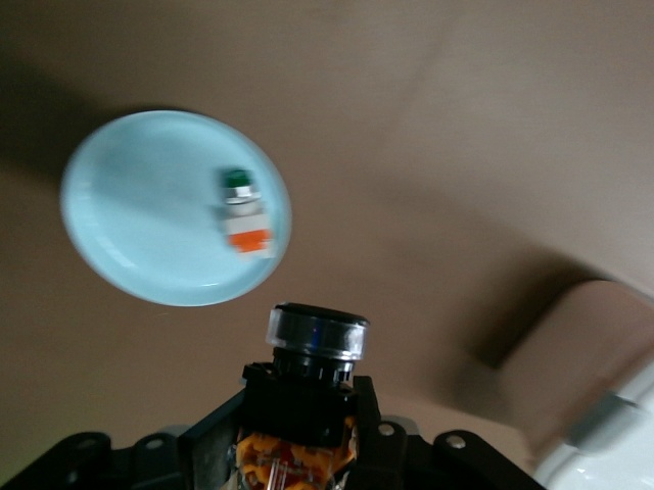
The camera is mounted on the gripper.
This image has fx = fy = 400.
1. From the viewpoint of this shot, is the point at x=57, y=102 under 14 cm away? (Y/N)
N
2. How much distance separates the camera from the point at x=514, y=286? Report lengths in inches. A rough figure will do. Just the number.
18
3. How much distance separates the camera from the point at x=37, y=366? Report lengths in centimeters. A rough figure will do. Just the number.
42
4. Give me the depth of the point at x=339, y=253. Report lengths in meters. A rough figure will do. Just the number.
0.40
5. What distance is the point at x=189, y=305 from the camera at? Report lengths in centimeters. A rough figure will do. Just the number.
39
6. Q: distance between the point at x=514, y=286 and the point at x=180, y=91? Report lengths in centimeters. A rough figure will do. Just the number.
40
